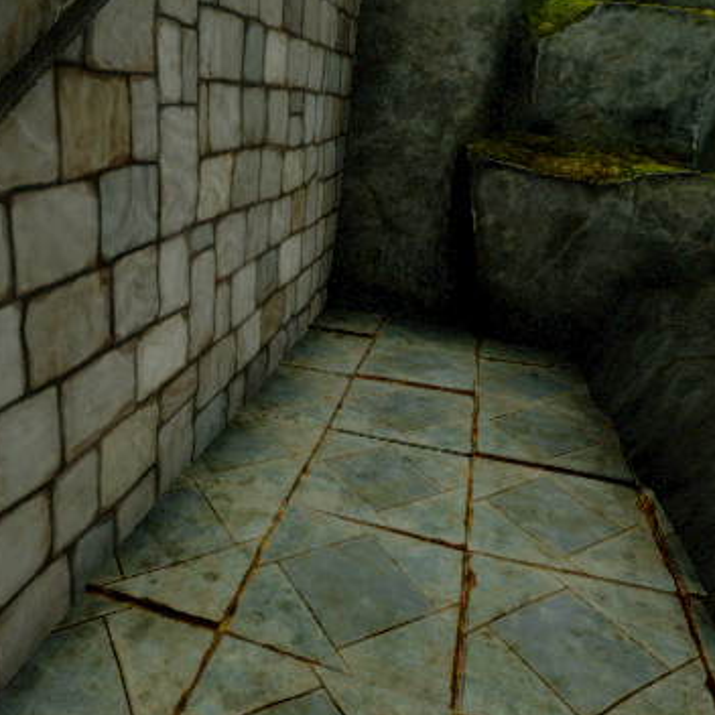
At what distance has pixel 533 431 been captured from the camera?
405 cm

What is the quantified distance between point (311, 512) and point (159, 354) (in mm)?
1016

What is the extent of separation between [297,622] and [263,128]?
8.15 ft

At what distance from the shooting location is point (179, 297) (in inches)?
112

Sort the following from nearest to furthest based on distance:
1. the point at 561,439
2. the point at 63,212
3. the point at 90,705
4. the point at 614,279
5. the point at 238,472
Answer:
the point at 63,212 → the point at 90,705 → the point at 238,472 → the point at 561,439 → the point at 614,279

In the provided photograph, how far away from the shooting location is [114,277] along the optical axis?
227cm

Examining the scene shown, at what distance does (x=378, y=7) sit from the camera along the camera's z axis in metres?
5.48

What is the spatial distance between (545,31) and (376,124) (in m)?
1.62

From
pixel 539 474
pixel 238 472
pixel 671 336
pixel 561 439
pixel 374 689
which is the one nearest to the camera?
pixel 374 689

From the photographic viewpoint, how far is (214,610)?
2475 millimetres

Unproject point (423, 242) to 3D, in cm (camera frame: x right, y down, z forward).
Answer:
(56, -106, 583)

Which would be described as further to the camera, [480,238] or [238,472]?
[480,238]

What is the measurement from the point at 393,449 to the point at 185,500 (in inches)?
47.6

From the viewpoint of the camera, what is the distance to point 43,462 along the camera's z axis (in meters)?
2.07

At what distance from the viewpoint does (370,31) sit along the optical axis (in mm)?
5521

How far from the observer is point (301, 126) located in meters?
4.29

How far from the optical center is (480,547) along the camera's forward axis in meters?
3.09

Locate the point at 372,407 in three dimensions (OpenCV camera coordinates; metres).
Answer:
(0.07, 0.27, 4.18)

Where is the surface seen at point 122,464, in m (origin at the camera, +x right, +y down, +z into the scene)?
(-0.95, 0.41, 2.62)

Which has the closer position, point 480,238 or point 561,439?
point 561,439

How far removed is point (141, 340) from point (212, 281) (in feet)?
2.37

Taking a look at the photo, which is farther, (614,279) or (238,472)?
(614,279)

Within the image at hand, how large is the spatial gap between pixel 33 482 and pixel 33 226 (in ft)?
2.69
